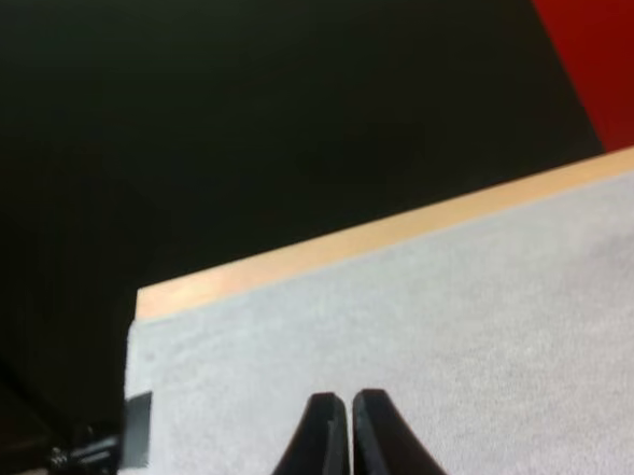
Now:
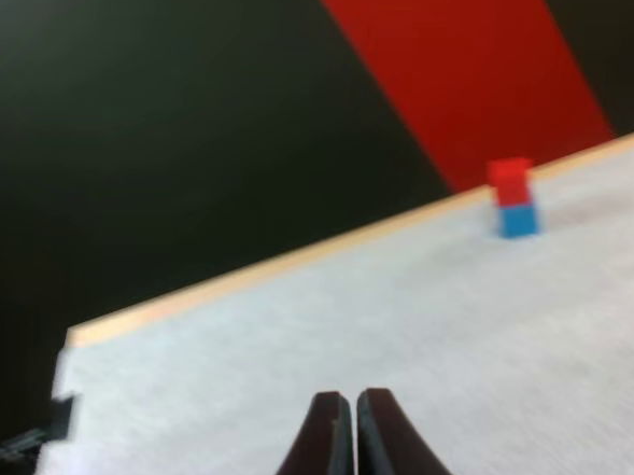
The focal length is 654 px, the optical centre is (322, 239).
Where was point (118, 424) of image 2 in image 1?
[202, 452]
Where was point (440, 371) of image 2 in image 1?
[625, 453]
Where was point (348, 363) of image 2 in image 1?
[493, 414]
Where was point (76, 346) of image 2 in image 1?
[146, 319]
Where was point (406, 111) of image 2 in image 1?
[546, 2]
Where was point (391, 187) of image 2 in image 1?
[509, 97]
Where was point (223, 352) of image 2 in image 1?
[325, 362]
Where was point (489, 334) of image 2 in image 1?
out of view
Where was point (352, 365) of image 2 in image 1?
[499, 418]
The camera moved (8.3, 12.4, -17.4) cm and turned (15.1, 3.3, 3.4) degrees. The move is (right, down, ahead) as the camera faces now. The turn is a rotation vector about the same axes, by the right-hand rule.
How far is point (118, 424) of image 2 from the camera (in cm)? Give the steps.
Same point in image 1: (202, 452)
Lens distortion: small
Corrected for the turn = (202, 452) rotated by (-15.1, -3.3, -3.4) degrees = (163, 680)
Disparity in y = 680 - 424 = 256 px
Pixels from centre = 680 - 239 = 441 px
Depth = (focal length * move down - pixels from centre * move ahead) / disparity = (654 * 12.4 - 441 * (-17.4)) / 256 = (8109.6 - (-7673.4)) / 256 = 15783 / 256 = 61.7 cm
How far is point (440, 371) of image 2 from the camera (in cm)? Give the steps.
Same point in image 1: (625, 453)
Lens distortion: small
Corrected for the turn = (625, 453) rotated by (-15.1, -3.3, -3.4) degrees = (634, 637)
Disparity in y = 637 - 371 = 266 px
Pixels from centre = 637 - 239 = 398 px
Depth = (focal length * move down - pixels from centre * move ahead) / disparity = (654 * 12.4 - 398 * (-17.4)) / 266 = (8109.6 - (-6925.2)) / 266 = 15034.8 / 266 = 56.5 cm
